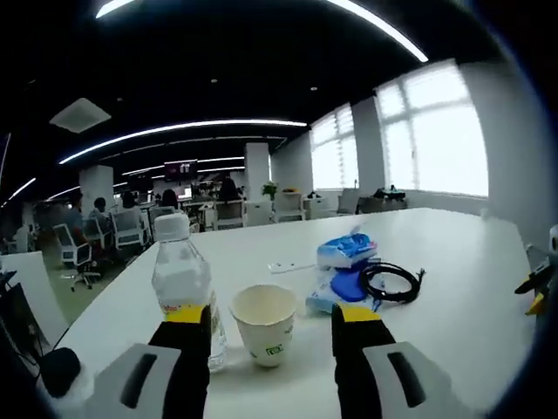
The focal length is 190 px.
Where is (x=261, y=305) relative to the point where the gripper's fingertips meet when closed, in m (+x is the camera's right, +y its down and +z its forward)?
(-0.014, 0.044, 0.067)

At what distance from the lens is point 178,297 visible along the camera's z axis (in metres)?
0.133

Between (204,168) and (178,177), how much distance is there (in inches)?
106.37

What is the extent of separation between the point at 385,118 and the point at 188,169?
3.553 metres

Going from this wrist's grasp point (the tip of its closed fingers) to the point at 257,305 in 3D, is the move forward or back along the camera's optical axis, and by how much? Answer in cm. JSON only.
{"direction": "forward", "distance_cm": 6.8}

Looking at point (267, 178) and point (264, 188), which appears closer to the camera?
point (264, 188)

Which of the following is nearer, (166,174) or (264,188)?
(166,174)

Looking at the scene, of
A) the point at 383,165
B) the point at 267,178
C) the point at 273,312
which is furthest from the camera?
the point at 267,178

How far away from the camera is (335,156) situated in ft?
12.821

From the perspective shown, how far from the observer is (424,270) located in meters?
0.330

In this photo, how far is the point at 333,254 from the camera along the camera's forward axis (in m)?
0.395

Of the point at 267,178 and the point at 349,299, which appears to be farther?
the point at 267,178

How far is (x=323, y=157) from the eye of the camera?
14.322 ft

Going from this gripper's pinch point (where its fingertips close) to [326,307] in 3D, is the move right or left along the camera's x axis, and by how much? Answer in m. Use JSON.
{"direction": "right", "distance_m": 0.079}

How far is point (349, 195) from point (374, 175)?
0.635 metres

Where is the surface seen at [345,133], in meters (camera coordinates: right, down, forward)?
(1.489, -1.897, 3.443)

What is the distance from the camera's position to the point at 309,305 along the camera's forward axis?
0.264 metres

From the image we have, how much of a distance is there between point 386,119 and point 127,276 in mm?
3408

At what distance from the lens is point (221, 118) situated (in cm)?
381.5

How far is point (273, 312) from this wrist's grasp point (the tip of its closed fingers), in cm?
7.5

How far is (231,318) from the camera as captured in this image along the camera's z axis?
10.57 inches

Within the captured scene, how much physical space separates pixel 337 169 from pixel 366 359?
424.3 cm

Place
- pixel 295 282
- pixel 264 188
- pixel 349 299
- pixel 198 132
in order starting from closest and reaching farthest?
pixel 349 299 < pixel 295 282 < pixel 264 188 < pixel 198 132

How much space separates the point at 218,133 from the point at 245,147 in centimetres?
107.6

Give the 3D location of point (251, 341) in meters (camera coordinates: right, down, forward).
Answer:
(-0.025, 0.120, 0.156)

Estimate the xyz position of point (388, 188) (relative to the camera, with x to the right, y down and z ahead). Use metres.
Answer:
(1.782, -0.532, 2.515)

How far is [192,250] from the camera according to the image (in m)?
0.157
